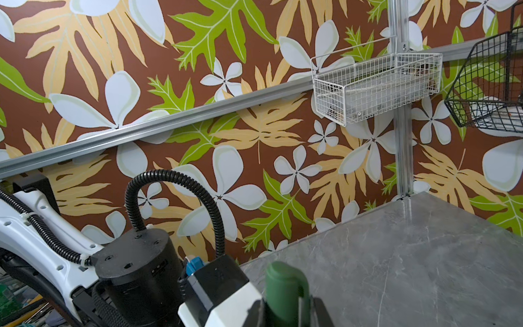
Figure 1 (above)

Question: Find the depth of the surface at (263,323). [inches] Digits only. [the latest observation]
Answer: 3.0

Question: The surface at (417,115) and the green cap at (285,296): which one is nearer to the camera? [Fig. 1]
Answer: green cap at (285,296)

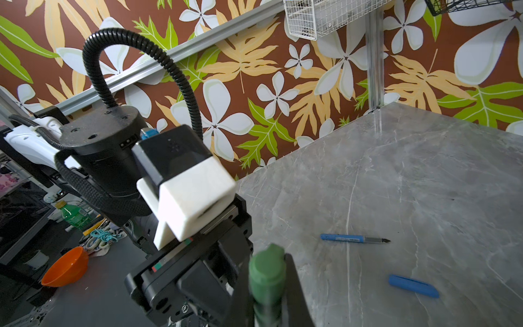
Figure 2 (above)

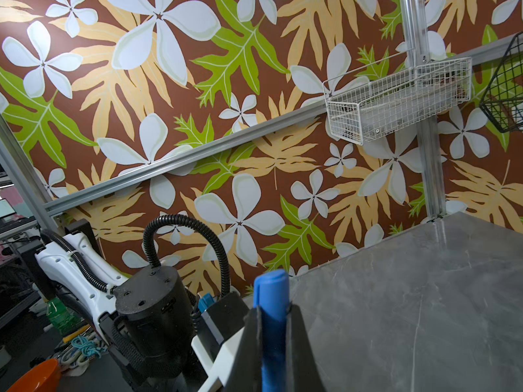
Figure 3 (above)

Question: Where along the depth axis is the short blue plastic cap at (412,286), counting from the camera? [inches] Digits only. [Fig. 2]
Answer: 10.7

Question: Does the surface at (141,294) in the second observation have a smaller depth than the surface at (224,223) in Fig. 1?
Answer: yes

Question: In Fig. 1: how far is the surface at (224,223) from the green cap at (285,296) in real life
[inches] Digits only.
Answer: 24.6

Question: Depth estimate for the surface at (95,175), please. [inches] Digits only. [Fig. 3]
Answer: 22.3

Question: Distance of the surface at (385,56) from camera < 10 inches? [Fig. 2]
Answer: no

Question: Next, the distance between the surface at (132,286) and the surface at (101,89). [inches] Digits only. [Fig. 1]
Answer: 19.4

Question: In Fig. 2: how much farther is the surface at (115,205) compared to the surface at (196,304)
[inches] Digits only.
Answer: 1.9

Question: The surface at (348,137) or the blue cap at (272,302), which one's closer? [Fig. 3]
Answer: blue cap at (272,302)

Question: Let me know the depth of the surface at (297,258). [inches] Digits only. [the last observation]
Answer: 27.5

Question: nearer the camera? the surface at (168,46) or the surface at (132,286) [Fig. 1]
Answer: surface at (132,286)

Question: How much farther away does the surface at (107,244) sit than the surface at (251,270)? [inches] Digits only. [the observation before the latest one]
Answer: 22.5

